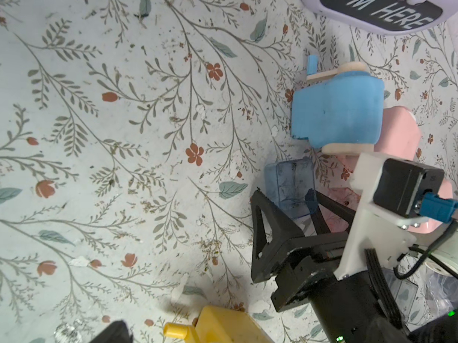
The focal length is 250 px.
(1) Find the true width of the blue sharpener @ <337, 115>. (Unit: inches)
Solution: 3.6
